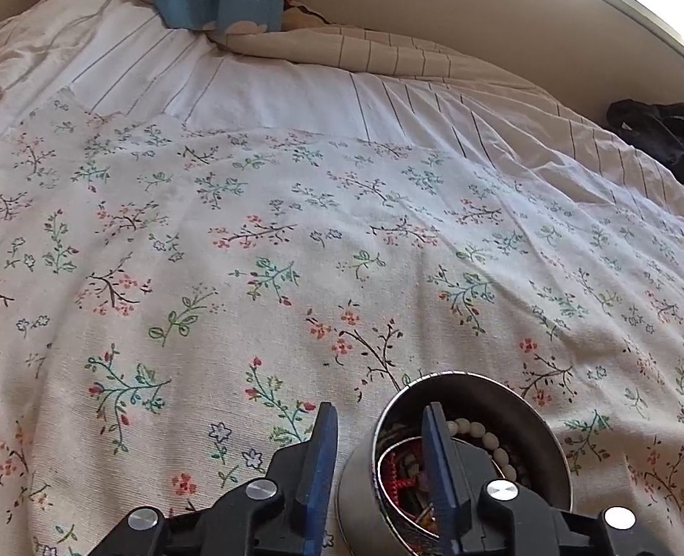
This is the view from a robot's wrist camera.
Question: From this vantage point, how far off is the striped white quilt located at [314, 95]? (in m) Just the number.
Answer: 0.562

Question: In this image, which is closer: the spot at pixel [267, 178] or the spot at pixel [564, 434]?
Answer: spot at pixel [564, 434]

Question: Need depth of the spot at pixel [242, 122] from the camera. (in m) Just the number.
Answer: 0.464

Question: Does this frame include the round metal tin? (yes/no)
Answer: yes

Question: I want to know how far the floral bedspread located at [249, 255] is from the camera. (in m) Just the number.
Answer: 0.254

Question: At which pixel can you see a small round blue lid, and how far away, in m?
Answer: not in view

